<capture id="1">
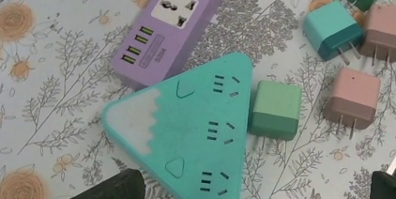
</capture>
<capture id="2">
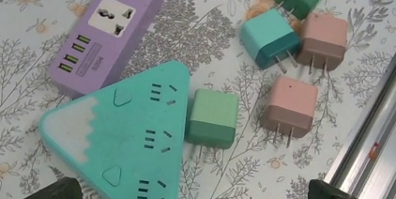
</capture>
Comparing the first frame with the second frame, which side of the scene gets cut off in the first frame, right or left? right
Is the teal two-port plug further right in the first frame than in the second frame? yes
